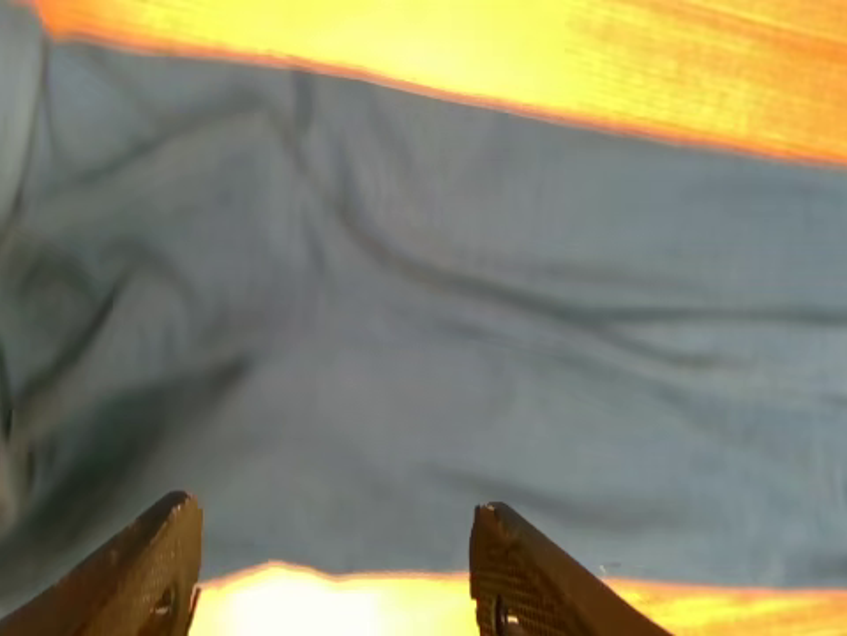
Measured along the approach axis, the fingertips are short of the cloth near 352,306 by 9in.
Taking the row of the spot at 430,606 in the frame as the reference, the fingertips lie above it.
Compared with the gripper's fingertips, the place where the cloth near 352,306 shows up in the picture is higher.
